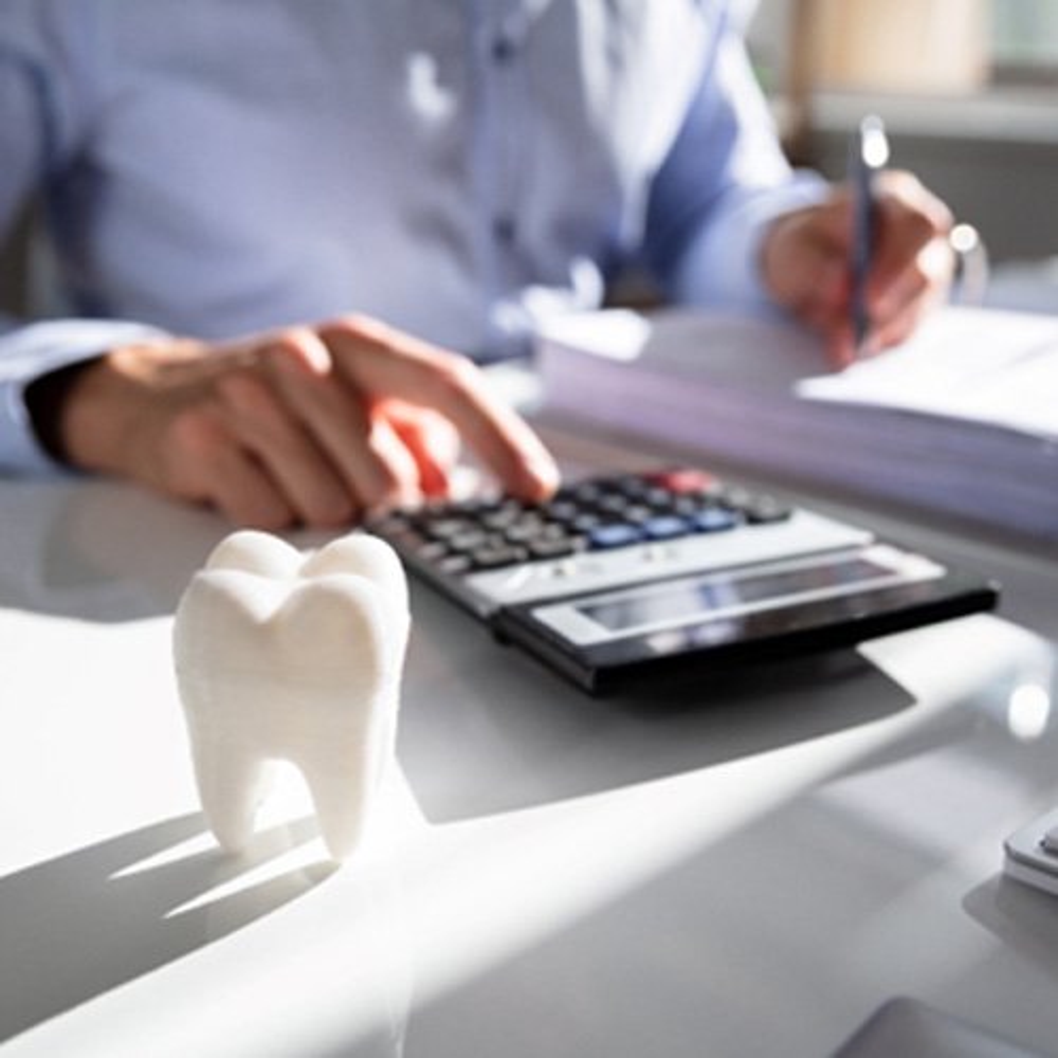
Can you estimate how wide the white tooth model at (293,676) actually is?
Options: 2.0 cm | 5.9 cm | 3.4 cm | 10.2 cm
5.9 cm
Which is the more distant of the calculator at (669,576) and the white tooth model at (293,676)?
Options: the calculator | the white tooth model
the calculator
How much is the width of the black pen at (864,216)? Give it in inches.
0.4 in
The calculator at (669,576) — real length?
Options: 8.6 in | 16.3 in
8.6 in
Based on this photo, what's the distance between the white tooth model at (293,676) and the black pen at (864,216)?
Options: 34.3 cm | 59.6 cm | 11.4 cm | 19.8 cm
59.6 cm
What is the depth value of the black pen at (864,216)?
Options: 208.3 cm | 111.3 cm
111.3 cm
